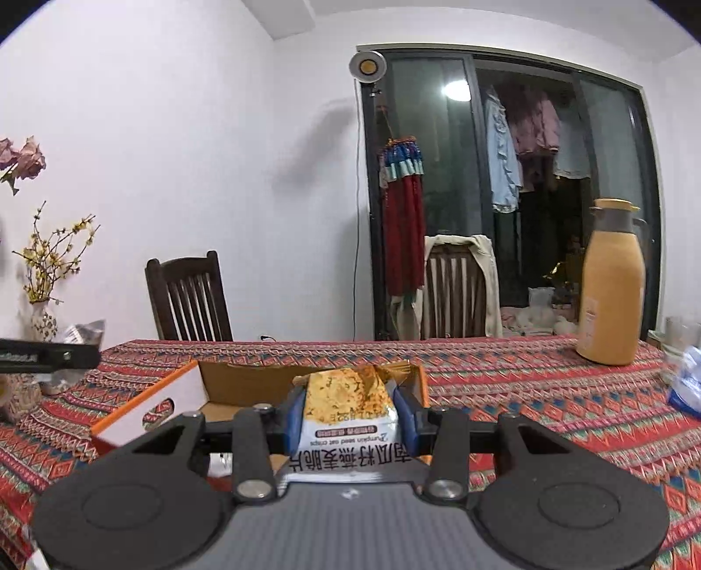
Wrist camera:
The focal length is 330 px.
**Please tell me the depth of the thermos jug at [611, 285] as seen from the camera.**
The thermos jug at [611, 285] sits about 45.4 centimeters away.

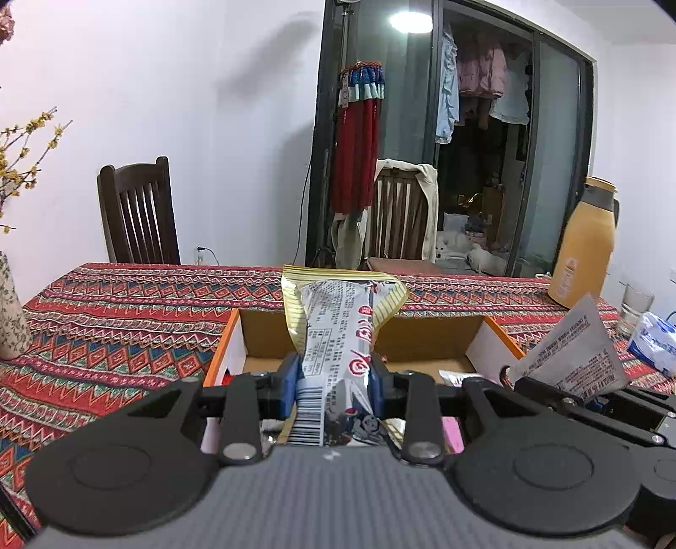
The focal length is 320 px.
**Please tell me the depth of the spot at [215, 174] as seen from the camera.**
The spot at [215, 174] sits about 171.4 centimeters away.

